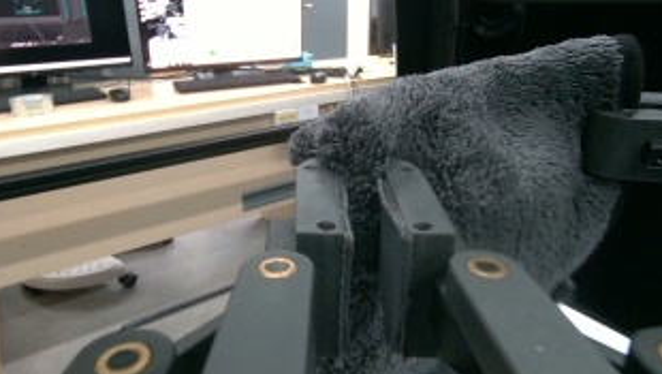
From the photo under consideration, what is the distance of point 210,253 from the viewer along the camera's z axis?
1968mm

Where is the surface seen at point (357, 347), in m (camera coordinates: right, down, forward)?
(0.006, 0.036, 0.107)

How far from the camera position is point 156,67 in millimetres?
1567

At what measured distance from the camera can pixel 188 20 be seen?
61.83 inches

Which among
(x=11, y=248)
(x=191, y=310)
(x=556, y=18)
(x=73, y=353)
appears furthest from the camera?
(x=191, y=310)

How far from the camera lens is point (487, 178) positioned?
5.37 inches

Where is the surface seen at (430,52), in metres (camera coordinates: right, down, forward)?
(0.304, -0.414, 1.426)

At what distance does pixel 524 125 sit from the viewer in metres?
0.160

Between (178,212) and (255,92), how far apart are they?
449 mm

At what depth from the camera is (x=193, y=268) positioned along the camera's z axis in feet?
6.110

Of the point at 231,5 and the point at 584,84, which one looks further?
the point at 231,5

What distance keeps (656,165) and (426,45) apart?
4.359 feet

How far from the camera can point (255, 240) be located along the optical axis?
6.813 ft

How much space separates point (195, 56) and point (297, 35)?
0.423 metres

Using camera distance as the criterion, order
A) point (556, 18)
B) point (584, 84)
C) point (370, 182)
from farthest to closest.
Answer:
point (556, 18) → point (584, 84) → point (370, 182)

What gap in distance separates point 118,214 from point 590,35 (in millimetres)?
1383

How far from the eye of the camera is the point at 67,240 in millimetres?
1253

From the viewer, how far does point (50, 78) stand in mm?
1502

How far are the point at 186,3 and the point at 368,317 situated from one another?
5.465 feet

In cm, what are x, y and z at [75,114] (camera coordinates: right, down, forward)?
(-69.2, -19.7, 121.3)

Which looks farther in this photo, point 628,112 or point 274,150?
point 274,150

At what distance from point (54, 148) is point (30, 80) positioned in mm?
528

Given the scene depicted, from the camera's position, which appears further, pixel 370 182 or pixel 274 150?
pixel 274 150
